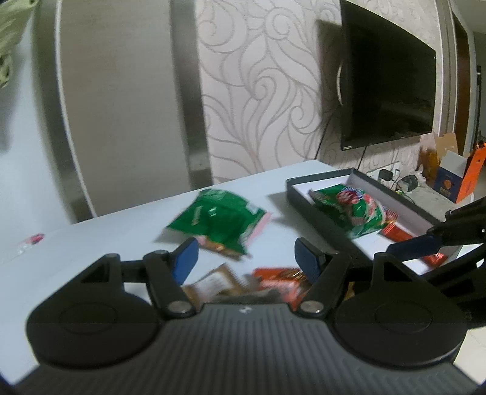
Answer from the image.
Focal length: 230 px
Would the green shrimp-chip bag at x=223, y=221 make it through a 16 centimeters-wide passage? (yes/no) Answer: Yes.
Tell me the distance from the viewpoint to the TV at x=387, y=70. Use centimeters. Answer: 66.9 centimeters.
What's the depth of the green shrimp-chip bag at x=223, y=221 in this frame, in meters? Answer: 0.305 meters.
